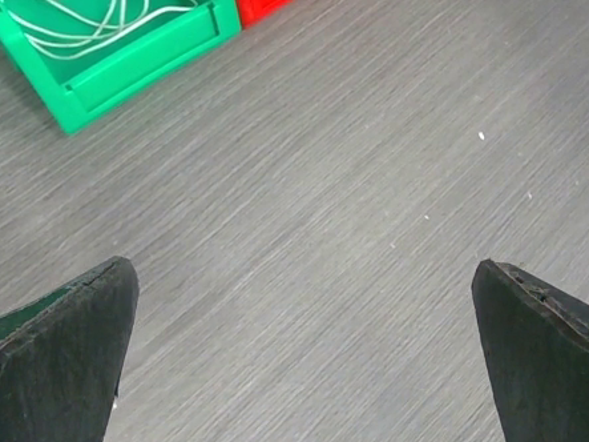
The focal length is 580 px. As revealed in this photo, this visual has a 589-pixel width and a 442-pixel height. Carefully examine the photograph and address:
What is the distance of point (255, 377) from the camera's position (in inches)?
14.59

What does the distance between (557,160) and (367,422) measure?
0.839ft

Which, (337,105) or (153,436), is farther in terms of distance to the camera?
(337,105)

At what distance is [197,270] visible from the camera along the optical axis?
364mm

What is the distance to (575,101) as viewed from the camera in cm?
46.5

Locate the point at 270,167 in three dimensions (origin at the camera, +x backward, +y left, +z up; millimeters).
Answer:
(-382, 15, 36)

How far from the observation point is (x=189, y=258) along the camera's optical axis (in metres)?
0.363

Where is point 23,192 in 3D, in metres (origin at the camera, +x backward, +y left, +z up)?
(-0.337, 0.156, 0.017)

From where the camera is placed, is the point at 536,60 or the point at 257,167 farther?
the point at 536,60

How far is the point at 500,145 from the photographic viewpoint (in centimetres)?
43.8

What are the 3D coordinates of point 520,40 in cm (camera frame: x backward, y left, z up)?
(-45.2, -18.4, 14.7)

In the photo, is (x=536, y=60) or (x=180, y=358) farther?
(x=536, y=60)

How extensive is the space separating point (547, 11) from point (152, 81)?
0.335 meters

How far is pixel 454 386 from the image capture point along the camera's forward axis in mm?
413

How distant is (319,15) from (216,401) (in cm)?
26.7

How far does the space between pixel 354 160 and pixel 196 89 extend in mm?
117

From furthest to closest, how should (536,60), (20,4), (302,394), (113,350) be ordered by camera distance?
(536,60), (302,394), (20,4), (113,350)

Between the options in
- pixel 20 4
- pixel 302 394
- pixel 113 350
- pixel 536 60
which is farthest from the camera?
pixel 536 60

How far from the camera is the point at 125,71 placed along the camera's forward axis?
0.316 meters

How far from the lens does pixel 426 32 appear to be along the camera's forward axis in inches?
16.75

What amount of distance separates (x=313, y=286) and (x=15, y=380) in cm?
30.2

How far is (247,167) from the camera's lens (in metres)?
0.378

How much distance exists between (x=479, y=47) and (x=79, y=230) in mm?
321
